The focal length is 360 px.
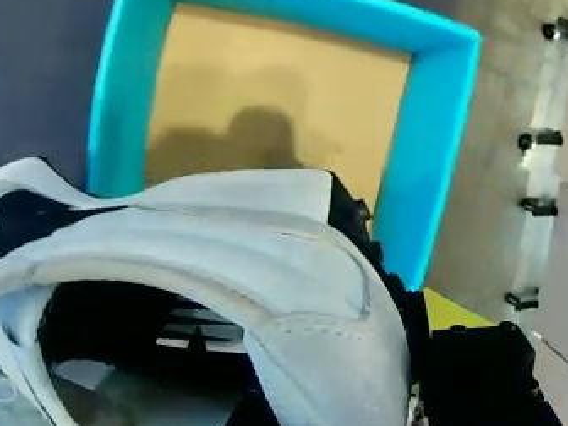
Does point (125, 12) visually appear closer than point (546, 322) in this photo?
Yes

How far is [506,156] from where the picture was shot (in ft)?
4.01

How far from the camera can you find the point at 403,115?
0.37 m

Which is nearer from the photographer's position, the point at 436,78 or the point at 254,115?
the point at 436,78

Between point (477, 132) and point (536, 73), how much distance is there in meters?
0.40

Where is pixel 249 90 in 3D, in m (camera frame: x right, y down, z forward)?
(-0.042, -0.130, 0.373)

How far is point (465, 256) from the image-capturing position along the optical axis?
53.80 inches

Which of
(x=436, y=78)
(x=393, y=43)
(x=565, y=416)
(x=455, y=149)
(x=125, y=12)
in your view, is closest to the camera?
(x=125, y=12)

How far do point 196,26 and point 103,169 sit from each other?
0.18m

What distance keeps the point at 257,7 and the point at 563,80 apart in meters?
1.52

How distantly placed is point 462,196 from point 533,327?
0.86m

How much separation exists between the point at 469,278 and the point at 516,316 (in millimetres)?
491

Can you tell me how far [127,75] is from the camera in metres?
0.28

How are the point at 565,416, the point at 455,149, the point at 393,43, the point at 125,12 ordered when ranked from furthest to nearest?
the point at 565,416, the point at 393,43, the point at 455,149, the point at 125,12

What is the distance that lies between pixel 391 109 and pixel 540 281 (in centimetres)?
168.4

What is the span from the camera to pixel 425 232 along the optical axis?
299 mm

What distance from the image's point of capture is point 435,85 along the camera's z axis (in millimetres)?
302

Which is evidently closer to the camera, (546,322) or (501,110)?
(501,110)

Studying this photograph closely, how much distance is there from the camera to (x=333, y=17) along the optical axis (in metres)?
0.30

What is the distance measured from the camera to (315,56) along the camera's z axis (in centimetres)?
36.2

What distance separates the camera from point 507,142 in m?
1.20

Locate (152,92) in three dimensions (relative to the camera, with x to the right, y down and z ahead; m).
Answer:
(-0.154, -0.125, 0.366)

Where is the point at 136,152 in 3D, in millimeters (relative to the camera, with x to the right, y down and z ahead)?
(-162, -56, 356)
